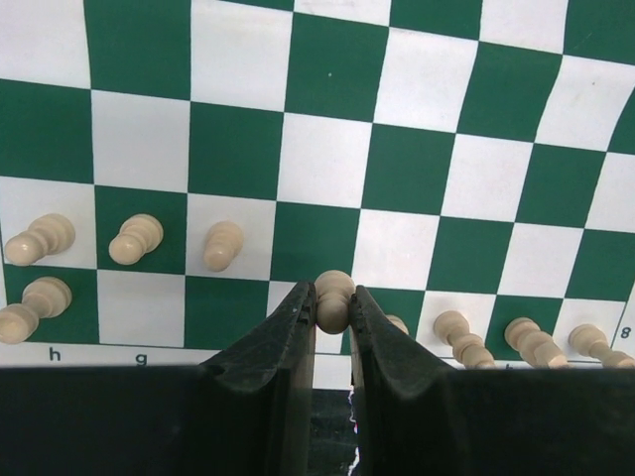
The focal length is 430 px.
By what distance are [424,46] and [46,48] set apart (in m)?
0.143

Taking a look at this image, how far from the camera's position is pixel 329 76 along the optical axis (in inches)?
6.77

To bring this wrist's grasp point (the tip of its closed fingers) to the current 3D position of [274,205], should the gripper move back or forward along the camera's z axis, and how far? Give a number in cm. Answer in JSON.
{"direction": "forward", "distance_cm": 3.7}

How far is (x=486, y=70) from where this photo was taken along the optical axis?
175 millimetres

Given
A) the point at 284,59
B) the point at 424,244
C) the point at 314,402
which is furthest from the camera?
the point at 314,402

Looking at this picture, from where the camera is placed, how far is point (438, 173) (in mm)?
187

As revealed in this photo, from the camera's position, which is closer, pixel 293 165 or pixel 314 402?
pixel 293 165

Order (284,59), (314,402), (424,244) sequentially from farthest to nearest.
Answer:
(314,402) → (424,244) → (284,59)

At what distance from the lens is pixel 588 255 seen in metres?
0.204

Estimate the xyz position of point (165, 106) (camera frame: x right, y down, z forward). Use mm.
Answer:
(-59, -51, 171)

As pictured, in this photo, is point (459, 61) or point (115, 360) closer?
point (459, 61)

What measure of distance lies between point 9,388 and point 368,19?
0.558ft

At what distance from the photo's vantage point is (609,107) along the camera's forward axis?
183mm

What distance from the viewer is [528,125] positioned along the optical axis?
0.602 ft

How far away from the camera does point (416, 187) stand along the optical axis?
18.8 cm

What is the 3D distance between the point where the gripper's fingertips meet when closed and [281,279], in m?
0.052

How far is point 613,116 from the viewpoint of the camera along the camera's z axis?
0.185 metres

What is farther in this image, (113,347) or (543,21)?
(113,347)

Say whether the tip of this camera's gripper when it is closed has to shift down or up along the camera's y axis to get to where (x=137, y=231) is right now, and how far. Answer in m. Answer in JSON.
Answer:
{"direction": "up", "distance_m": 0.022}

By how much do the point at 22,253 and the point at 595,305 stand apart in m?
0.257

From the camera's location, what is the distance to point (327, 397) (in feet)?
0.715

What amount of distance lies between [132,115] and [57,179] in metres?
0.041

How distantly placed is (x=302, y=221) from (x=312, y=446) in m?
0.124

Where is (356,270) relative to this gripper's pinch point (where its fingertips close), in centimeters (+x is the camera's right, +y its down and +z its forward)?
(1.3, -0.4, 4.9)

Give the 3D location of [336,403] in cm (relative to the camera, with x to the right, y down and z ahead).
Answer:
(1.0, 8.5, 21.9)

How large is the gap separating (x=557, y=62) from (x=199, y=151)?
0.154 m

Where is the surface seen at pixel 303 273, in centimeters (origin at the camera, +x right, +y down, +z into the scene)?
(-0.6, 1.6, 19.6)
